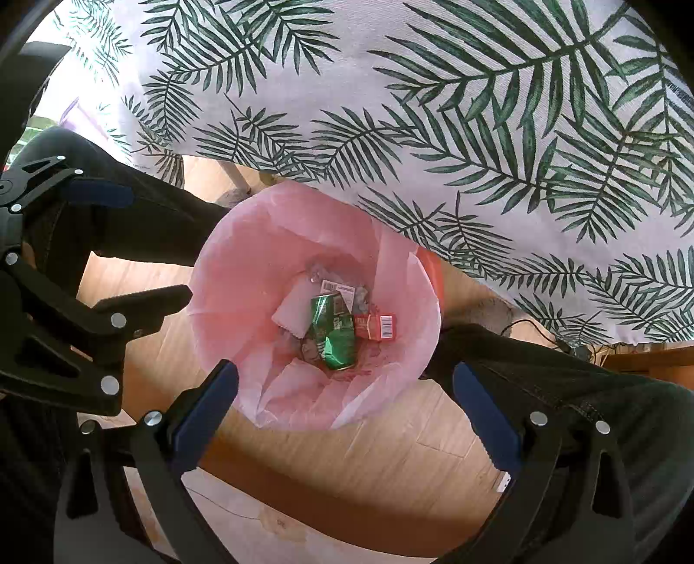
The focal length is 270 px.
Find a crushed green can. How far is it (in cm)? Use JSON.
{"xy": [332, 332], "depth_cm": 46.0}
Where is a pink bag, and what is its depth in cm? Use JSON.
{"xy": [226, 260], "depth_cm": 32.5}
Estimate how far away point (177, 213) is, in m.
0.324
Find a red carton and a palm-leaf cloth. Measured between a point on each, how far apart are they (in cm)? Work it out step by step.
Red carton: at (375, 326), depth ≈ 39.7 cm
Palm-leaf cloth: at (477, 109), depth ≈ 9.6 cm
Gap across the image ≈ 14.6 cm
Depth gap = 39.7 - 9.6 = 30.1 cm
Distance = √(gap across the image² + depth gap²) = √(14.6² + 30.1²) = 33.5 cm
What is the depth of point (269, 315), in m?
0.455
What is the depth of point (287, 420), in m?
0.254
